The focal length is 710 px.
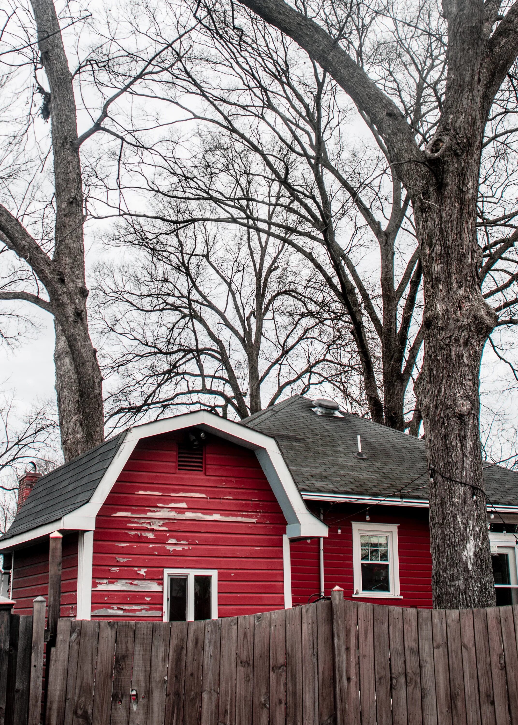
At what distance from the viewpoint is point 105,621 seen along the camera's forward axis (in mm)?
5633

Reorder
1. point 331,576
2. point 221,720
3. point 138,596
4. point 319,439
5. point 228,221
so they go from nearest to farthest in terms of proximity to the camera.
point 221,720
point 138,596
point 331,576
point 319,439
point 228,221

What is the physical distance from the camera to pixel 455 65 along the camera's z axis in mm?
9359

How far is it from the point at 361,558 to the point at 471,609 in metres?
7.46

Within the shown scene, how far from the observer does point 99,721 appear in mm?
5566

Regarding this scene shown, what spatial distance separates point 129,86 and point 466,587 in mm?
12120

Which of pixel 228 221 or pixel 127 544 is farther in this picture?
pixel 228 221

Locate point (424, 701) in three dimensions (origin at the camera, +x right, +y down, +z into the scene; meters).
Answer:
(1.37, 2.80, 5.88)

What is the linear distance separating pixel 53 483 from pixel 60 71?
30.0ft

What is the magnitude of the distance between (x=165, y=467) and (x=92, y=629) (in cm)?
416

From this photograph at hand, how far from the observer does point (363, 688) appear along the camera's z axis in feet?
18.7

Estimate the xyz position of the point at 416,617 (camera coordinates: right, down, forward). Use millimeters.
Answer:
(1330, 2149, 6004)

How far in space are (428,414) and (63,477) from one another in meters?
5.34

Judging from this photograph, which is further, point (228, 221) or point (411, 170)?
point (228, 221)

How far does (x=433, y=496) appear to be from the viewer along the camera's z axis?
27.3 feet

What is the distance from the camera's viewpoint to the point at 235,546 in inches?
393

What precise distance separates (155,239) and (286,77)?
5246 mm

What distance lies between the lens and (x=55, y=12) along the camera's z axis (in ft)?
50.1

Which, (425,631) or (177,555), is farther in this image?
(177,555)

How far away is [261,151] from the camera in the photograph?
20844mm

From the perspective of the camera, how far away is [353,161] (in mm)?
20453

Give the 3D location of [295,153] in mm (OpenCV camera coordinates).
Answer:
(1009, -5829, 19797)

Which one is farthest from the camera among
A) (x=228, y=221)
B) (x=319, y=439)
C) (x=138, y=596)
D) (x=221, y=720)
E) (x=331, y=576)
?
(x=228, y=221)
